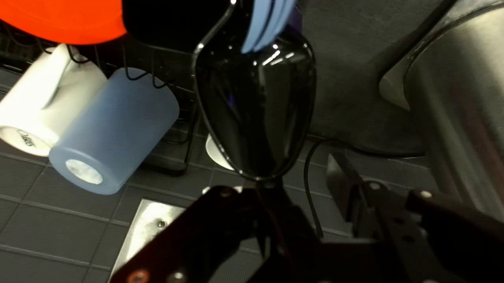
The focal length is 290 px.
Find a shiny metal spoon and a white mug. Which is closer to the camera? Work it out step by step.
Shiny metal spoon: at (255, 109), depth ≈ 12.1 cm
White mug: at (50, 112), depth ≈ 27.7 cm
Depths: 12.1 < 27.7
Answer: shiny metal spoon
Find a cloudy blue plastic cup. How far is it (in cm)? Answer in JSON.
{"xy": [118, 125], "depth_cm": 28.4}
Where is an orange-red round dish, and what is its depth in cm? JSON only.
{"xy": [67, 19], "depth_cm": 23.3}
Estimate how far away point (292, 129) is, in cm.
12.6
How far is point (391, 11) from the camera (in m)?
0.29
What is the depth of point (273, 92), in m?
0.12
